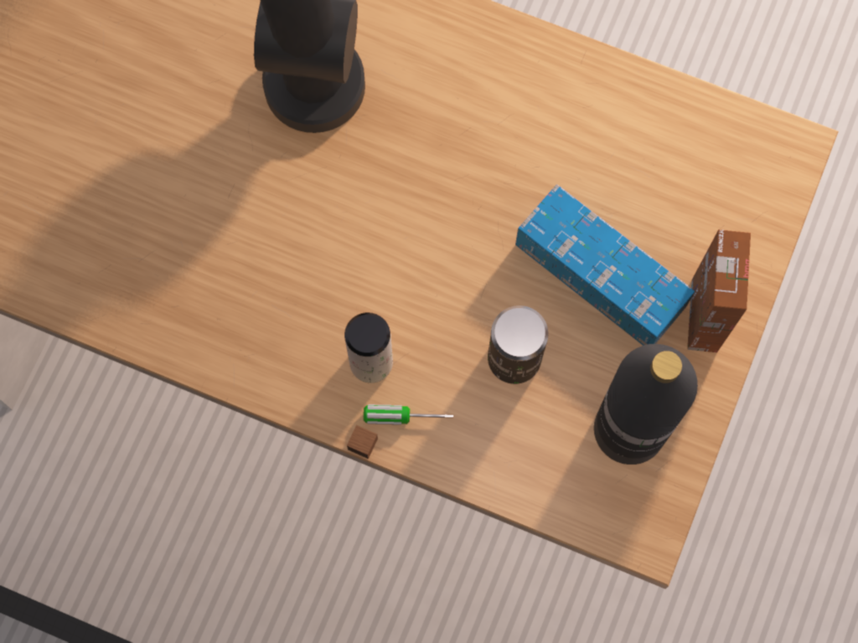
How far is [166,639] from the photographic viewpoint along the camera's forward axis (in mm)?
2756

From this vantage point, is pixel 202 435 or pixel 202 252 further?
pixel 202 435

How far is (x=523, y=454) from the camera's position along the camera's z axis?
1.91 m

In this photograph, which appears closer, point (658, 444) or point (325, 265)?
point (658, 444)

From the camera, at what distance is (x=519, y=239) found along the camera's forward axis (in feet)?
6.41

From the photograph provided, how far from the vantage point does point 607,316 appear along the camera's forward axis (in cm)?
195.4

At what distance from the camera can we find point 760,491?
9.276 feet

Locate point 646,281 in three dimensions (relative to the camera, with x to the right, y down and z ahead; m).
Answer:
(0.261, -0.048, 1.904)

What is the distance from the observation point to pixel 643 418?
5.520 feet

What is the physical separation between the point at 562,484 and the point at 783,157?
0.51 m

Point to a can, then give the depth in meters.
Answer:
(517, 344), 1.823 meters

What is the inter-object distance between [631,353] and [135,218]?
2.217 feet

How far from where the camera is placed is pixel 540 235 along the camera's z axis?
1920mm

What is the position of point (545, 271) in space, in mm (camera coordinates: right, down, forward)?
(146, -62, 1975)

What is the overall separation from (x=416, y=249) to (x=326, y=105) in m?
0.22

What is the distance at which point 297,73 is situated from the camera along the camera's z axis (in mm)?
1889

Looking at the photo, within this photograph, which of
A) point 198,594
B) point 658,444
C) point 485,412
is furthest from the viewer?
point 198,594

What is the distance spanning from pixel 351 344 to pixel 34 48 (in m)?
0.62
